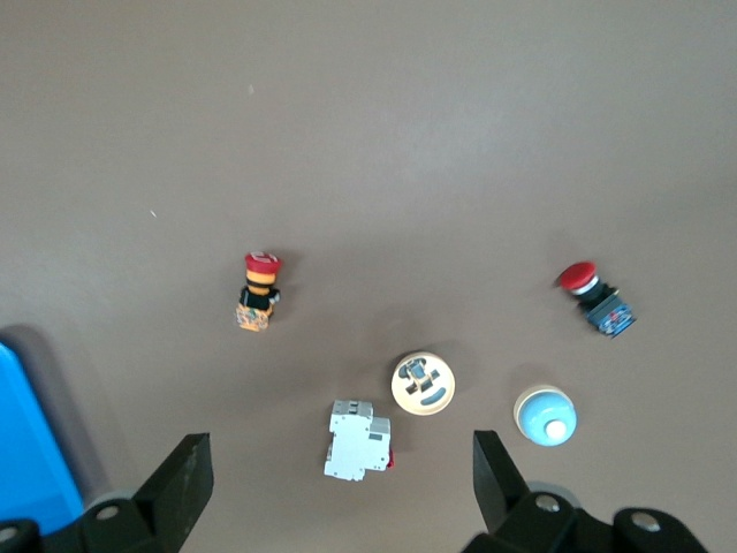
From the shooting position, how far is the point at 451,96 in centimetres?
44.4

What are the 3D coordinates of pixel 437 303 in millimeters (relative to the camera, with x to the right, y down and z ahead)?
(72, 27, 486)

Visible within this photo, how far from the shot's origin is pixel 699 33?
42.6 cm

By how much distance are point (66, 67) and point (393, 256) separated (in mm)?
386

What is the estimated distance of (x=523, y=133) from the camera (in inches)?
17.67

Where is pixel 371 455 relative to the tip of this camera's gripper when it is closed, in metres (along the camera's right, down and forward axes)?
(0.011, 0.132, 0.318)

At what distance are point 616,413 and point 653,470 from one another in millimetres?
87

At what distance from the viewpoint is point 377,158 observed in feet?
1.504

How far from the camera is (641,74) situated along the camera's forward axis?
1.426 ft

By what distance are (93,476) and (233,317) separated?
27.1 centimetres

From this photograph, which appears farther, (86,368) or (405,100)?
(86,368)

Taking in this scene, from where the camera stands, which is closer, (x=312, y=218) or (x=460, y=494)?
(x=312, y=218)

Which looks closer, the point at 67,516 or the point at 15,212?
the point at 15,212

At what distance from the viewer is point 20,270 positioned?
1.607ft

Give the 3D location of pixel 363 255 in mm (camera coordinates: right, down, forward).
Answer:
(-8, -25, 478)

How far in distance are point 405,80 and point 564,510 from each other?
1.391ft

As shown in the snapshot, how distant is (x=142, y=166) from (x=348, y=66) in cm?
23.9

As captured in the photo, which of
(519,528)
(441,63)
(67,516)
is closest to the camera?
(519,528)

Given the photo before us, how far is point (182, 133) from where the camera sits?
45.8cm

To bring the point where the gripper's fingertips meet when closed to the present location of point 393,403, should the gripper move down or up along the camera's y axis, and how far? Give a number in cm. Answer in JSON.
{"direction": "down", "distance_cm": 8.3}

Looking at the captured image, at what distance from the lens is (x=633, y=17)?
0.425 metres

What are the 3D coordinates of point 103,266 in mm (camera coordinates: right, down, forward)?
(-295, -13, 487)

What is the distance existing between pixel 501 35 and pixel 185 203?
0.363m

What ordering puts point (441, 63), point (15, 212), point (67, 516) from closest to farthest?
point (441, 63)
point (15, 212)
point (67, 516)

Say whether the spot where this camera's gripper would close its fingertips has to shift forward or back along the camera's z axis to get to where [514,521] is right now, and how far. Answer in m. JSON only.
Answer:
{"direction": "back", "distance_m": 0.064}

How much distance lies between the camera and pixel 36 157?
0.467 m

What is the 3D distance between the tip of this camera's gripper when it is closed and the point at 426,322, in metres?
0.334
